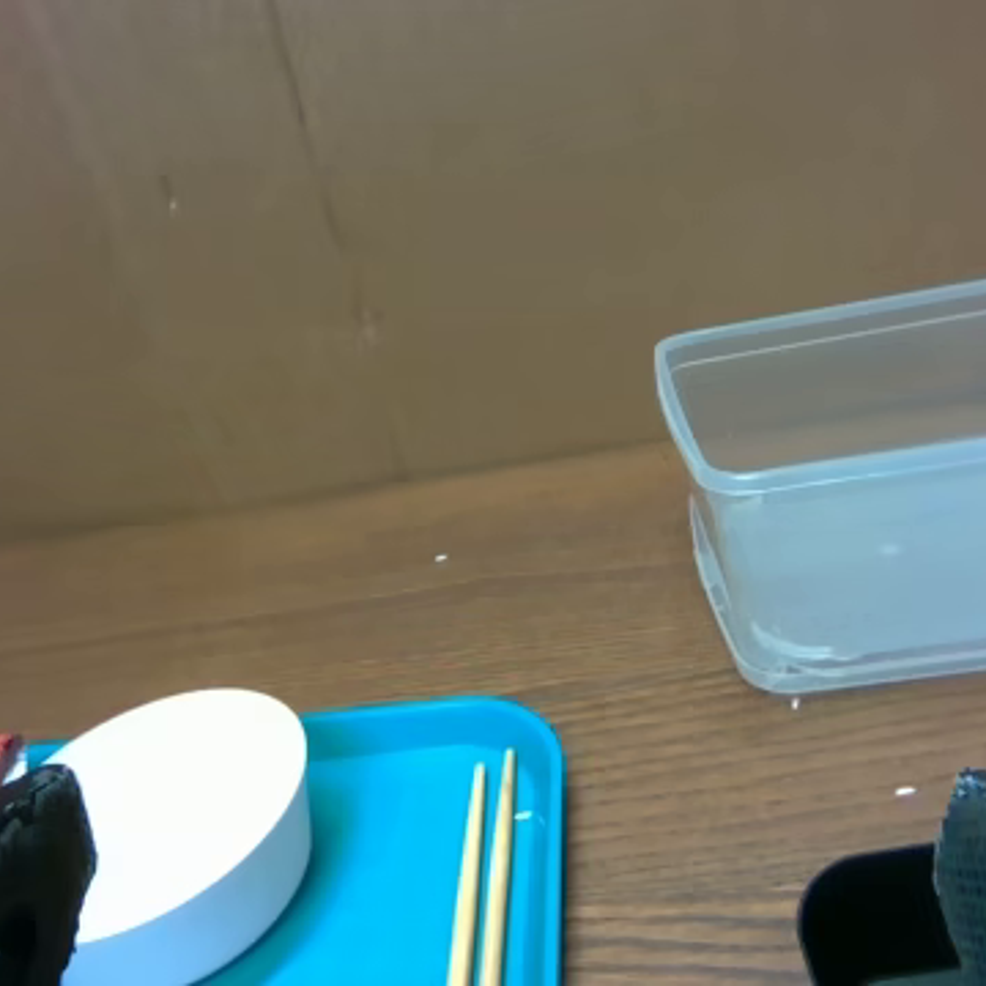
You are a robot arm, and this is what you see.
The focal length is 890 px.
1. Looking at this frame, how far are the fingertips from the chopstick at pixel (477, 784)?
273 mm
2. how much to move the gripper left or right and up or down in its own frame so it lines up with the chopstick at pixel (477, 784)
14 mm to the left, 183 mm down
